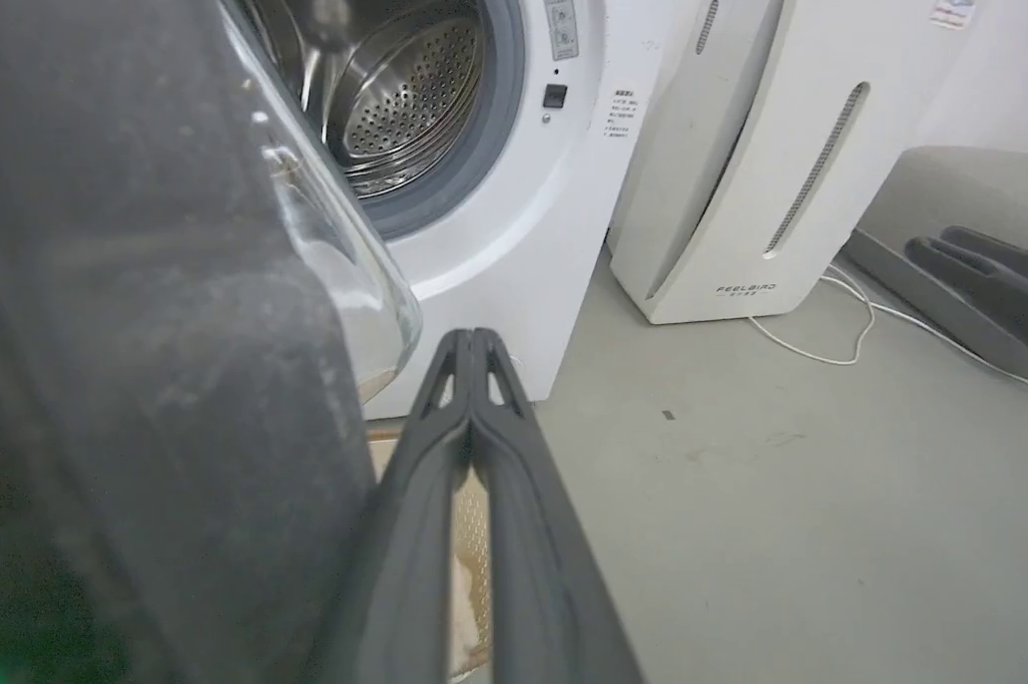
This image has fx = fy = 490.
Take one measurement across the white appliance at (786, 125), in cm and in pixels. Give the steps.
True size: about 42.9 cm
Edge pixels: (674, 63), (883, 178)
Size in pixels = sqrt((883 - 674)^2 + (178 - 63)^2) = 239 px
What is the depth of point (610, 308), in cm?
103.6
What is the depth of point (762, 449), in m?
0.788
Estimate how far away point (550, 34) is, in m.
0.438
